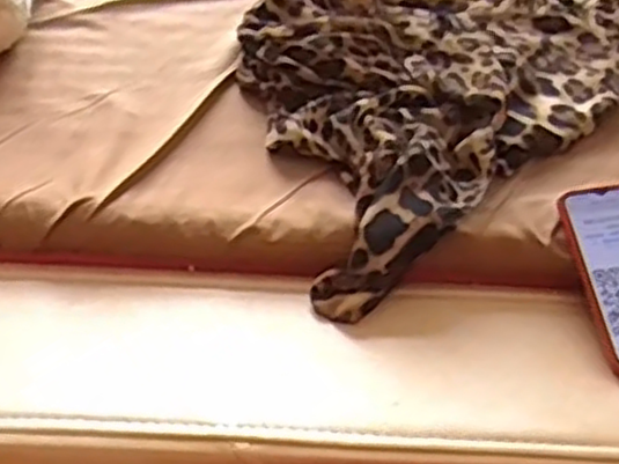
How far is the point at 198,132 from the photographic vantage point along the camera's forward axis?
81.2 centimetres

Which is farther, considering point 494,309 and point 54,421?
point 494,309

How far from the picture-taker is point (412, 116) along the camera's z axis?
81.2 cm

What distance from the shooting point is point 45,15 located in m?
0.987

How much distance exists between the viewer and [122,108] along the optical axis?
83.8 cm

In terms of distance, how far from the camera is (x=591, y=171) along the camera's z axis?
31.77 inches

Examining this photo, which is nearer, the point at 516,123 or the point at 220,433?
the point at 220,433

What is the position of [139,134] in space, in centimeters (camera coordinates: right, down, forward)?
(-15.8, -8.8, 79.6)

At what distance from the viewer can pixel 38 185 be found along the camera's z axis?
0.728 meters

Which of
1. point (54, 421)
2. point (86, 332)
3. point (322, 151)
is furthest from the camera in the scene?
point (322, 151)

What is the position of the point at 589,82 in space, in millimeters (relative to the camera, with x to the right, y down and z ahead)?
(293, -154, 902)

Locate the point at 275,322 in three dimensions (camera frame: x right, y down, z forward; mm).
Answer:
(-27, 74, 673)

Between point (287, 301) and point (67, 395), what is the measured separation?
189 mm

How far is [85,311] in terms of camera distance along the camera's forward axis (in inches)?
26.37

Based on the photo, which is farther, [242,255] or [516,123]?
[516,123]

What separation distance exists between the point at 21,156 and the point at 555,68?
0.556 meters

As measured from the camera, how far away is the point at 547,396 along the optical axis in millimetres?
629

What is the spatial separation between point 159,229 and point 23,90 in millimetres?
269

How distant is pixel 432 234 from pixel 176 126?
0.892 ft

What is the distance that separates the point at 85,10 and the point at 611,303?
0.673 m

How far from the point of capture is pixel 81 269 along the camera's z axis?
2.298 feet

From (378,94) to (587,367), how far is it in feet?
1.081

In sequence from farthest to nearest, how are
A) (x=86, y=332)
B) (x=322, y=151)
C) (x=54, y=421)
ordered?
(x=322, y=151) → (x=86, y=332) → (x=54, y=421)
